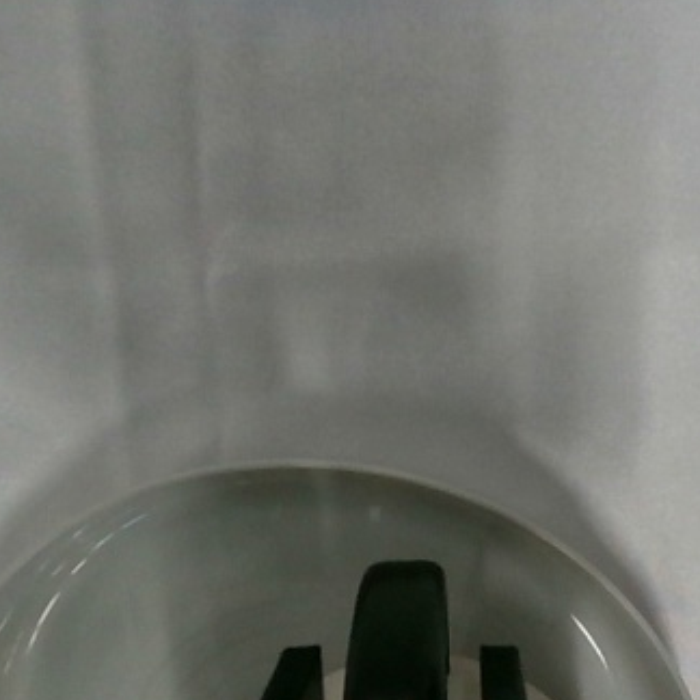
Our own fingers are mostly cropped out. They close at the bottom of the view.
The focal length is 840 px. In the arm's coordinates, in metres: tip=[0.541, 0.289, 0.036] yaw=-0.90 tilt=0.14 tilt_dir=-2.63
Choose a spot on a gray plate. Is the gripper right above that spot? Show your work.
Gray plate: pixel (150, 603)
Spot straight below the gripper: (399, 692)
Offset right in the picture: about -0.062 m
Offset up in the picture: about 0.001 m
Picture right, in the arm's axes = (cos(yaw), sin(yaw)) = (cos(-0.90), sin(-0.90)) = (0.622, -0.783)
Picture up, in the arm's axes = (-sin(yaw), cos(yaw)) = (0.783, 0.622)
Move = offset right * picture right + offset up * picture up = -0.062 * (0.622, -0.783) + 0.001 * (0.783, 0.622) = (-0.038, 0.049) m
Target = tip + move = (0.541, 0.289) + (-0.038, 0.049) = (0.503, 0.338) m
Length of the move = sqrt((-0.038)^2 + 0.049^2) = 0.062 m
Lined up (within 0.02 m)? 0.062 >= 0.02, so no
